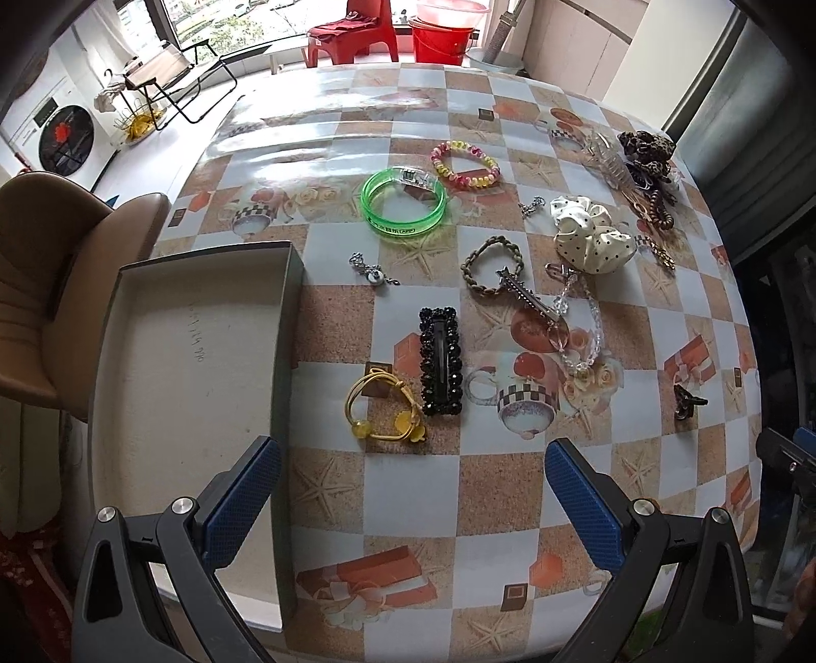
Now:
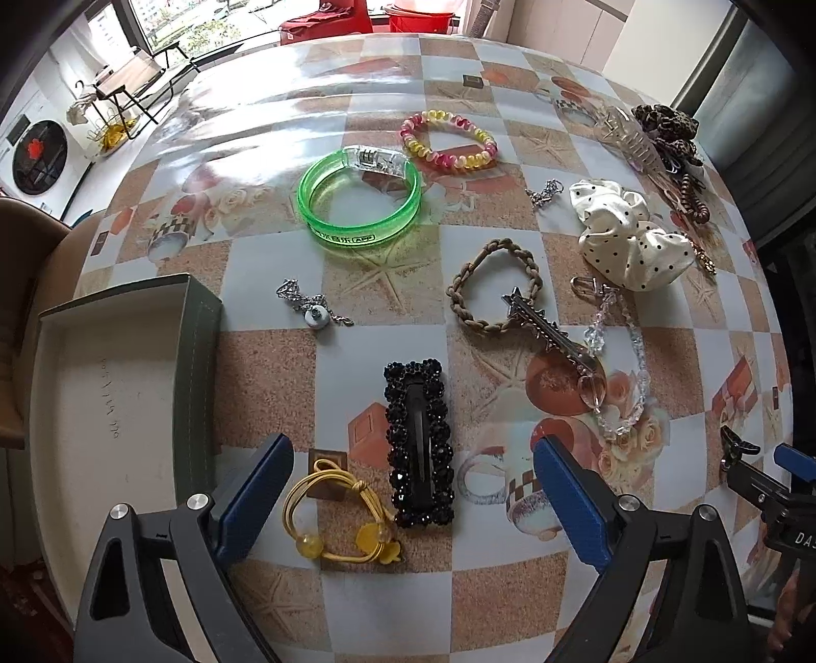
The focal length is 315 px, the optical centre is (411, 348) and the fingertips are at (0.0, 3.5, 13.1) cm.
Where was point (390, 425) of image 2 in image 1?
[422, 344]
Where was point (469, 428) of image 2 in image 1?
[472, 352]
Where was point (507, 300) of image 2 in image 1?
[499, 273]
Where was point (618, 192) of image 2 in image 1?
[587, 205]
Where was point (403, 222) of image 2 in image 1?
[433, 221]
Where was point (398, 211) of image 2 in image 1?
[430, 215]
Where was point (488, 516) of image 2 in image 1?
[485, 414]
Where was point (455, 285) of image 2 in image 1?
[466, 263]
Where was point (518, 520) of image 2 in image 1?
[506, 420]
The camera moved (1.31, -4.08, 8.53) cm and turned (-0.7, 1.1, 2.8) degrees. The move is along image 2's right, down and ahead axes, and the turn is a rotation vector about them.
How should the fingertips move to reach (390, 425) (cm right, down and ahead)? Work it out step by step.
Match in image 1: (422, 344)
Lens distortion: small
Without the rotation = (422, 344) rotated by (0.7, -1.1, -2.8) degrees = (416, 340)
Disparity in y = 340 - 425 = -85 px
Pixels from centre = 340 - 348 = -8 px
Depth = (focal length * move down - pixels from centre * move ahead) / disparity = (315 * (-4.08) - (-8) * 8.53) / (-85) = (-1285.2 - (-68.24)) / (-85) = -1216.96 / (-85) = 14.3 cm
Right of the camera = (x - centre x) * depth / focal length = (390 - 411) * 14.3 / 315 = -1.0 cm
Down from the camera = (y - centre y) * depth / focal length = (425 - 348) * 14.3 / 315 = 3.5 cm
Offset = (right, down, depth) - fingertips = (-1.0, 3.5, 14.3) - (0.0, 3.5, 13.1) = (-1.0, 0.0, 1.2) cm
Would the fingertips close on that exact spot? maybe
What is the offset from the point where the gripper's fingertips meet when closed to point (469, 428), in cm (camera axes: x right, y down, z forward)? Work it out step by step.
Match in image 1: (472, 352)
Lens distortion: small
Without the rotation = (472, 352) rotated by (0.7, -1.1, -2.8) degrees = (466, 345)
Disparity in y = 345 - 428 = -83 px
Pixels from centre = 345 - 348 = -3 px
Depth = (focal length * move down - pixels from centre * move ahead) / disparity = (315 * (-4.08) - (-3) * 8.53) / (-83) = (-1285.2 - (-25.59)) / (-83) = -1259.61 / (-83) = 15.2 cm
Right of the camera ≈ 2.9 cm
Down from the camera ≈ 4.0 cm
Offset = (right, down, depth) - fingertips = (2.9, 4.0, 15.2) - (0.0, 3.5, 13.1) = (2.9, 0.5, 2.1) cm
Would the fingertips close on that exact spot? no
